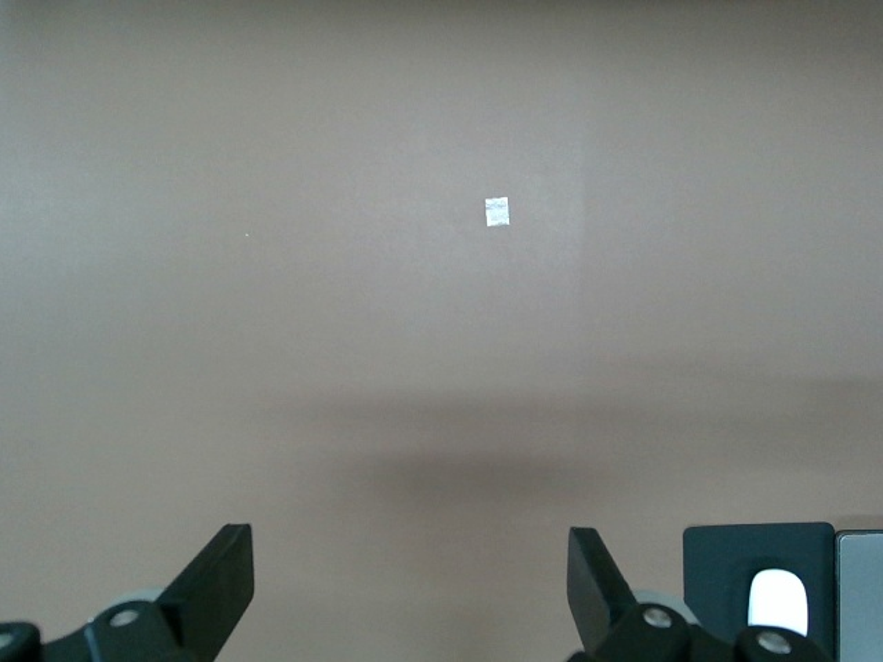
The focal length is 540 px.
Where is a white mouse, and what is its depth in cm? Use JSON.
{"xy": [778, 603], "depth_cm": 57.1}
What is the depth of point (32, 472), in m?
0.638
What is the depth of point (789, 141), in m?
0.543
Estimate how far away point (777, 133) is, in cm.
54.3
